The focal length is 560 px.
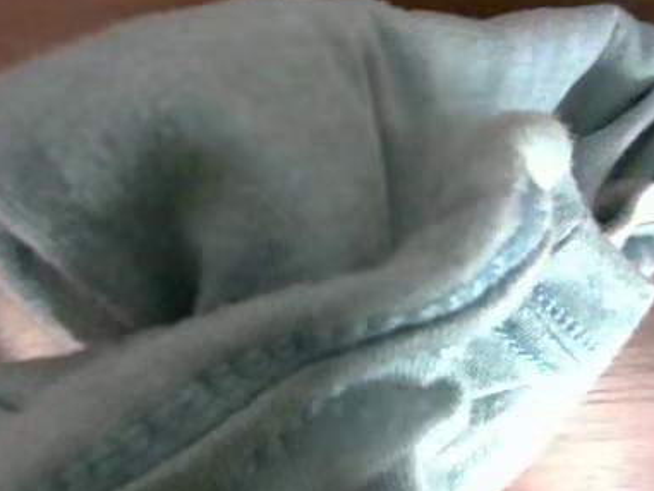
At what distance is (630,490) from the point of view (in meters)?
0.251

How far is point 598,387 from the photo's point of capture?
0.216 m

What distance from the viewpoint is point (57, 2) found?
14.0 cm

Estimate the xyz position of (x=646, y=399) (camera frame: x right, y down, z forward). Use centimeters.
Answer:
(12.7, 6.1, 22.2)

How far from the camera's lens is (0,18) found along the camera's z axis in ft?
0.462

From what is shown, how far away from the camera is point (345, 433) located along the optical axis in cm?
7.6

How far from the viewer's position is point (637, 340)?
0.206m

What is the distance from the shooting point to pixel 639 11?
150 mm

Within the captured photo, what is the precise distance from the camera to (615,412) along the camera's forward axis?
0.225 m

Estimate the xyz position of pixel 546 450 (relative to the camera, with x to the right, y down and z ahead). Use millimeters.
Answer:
(92, 86, 233)

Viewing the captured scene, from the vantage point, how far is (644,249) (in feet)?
0.562
